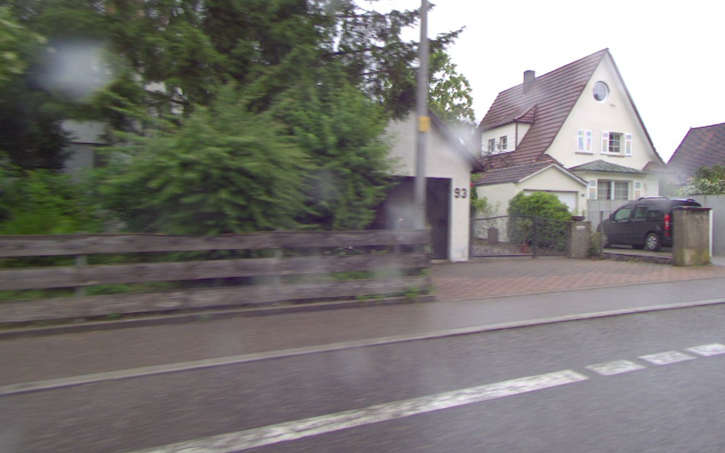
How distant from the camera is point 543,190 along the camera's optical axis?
17031 millimetres

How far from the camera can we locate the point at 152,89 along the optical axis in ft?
29.3

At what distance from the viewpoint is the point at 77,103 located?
8.01m

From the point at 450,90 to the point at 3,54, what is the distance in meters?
40.2

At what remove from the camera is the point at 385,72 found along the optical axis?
10.8m

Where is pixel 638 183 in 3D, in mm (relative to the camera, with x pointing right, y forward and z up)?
(15655, 29312, 2319)

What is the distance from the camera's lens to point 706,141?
40635 mm

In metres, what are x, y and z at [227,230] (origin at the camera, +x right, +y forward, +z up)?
(-1.53, 6.26, -0.04)

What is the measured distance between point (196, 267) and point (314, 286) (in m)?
1.36

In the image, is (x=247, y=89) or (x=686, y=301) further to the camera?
(x=247, y=89)

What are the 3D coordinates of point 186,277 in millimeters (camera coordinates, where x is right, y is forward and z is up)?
(-2144, 6809, -597)

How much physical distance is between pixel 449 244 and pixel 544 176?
778 centimetres

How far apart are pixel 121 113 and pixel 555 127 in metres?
25.8

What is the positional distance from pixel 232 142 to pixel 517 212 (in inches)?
469

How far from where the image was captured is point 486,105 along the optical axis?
4164 centimetres

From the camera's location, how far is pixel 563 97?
2992 cm

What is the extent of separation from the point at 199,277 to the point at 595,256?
32.2 feet

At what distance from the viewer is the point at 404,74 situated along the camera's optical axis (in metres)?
10.1

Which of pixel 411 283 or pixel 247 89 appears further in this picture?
pixel 247 89

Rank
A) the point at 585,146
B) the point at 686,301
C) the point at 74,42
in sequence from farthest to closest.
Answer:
the point at 585,146
the point at 74,42
the point at 686,301

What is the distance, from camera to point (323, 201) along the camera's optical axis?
26.1 feet

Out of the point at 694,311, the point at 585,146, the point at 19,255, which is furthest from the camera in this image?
the point at 585,146

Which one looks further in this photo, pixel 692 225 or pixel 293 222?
pixel 692 225
